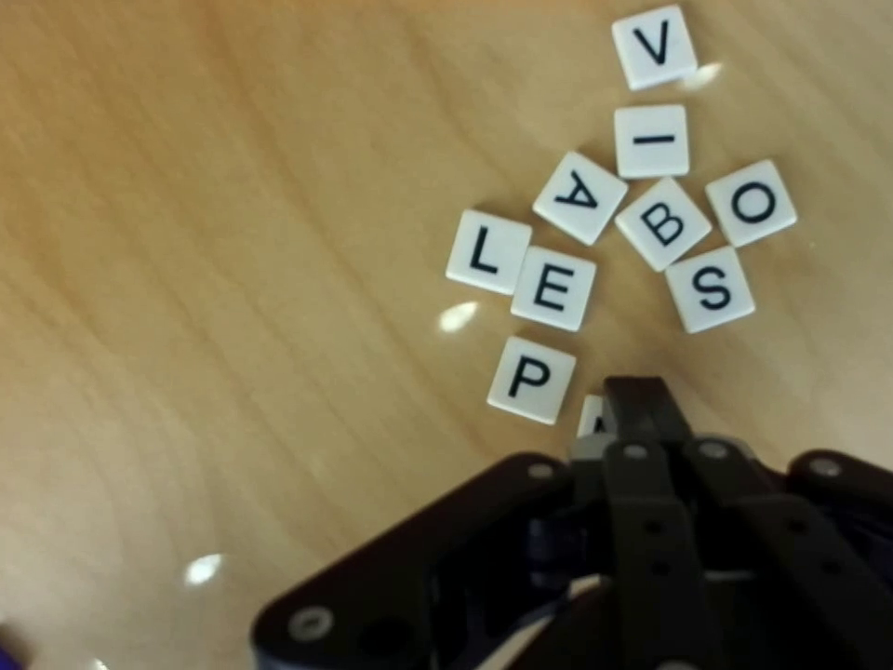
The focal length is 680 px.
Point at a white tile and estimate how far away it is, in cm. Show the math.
Position in the image: (579, 198)
Edges: (561, 229), (599, 166)
Apparent span = sqrt((599 - 561)^2 + (229 - 166)^2) = 74 px
Actual span: about 1.9 cm
Depth = focal length * actual span / apparent span = 680 * 1.9 / 74 = 17.5 cm
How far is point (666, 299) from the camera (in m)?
0.181
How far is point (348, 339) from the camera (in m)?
0.180
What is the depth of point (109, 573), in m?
0.177
